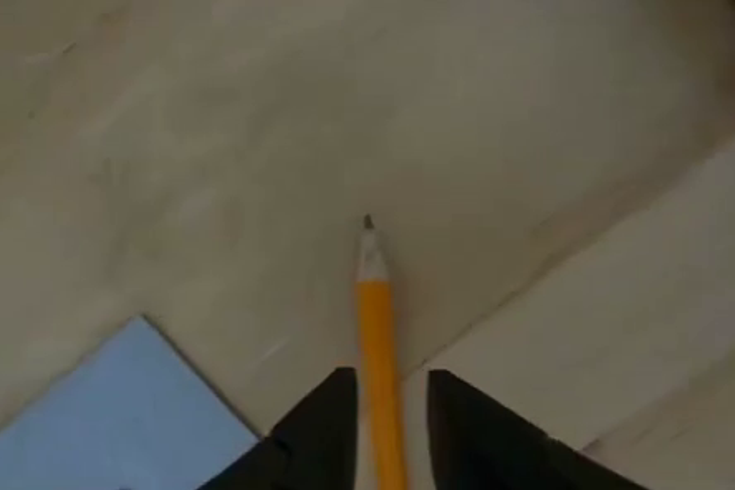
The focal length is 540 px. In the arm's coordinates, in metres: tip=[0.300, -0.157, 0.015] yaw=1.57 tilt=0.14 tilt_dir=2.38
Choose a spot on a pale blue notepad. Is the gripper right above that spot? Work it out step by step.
Pale blue notepad: pixel (131, 416)
Spot straight below the gripper: (384, 365)
Error right in the image: about -0.061 m
Error up in the image: about -0.013 m
Image right, in the arm's axes = (cos(yaw), sin(yaw)) = (cos(1.57), sin(1.57)) = (0.001, 1.000)
Image up, in the arm's axes = (-sin(yaw), cos(yaw)) = (-1.000, 0.001)
Move = error right * image right + error up * image up = -0.061 * (0.001, 1.000) + (-0.013) * (-1.000, 0.001) = (0.013, -0.061) m
Goal = tip + move = (0.300, -0.157) + (0.013, -0.061) = (0.313, -0.218) m
Length of the move = sqrt(0.013^2 + (-0.061)^2) = 0.062 m
Lined up (within 0.02 m)? 0.062 >= 0.02, so no
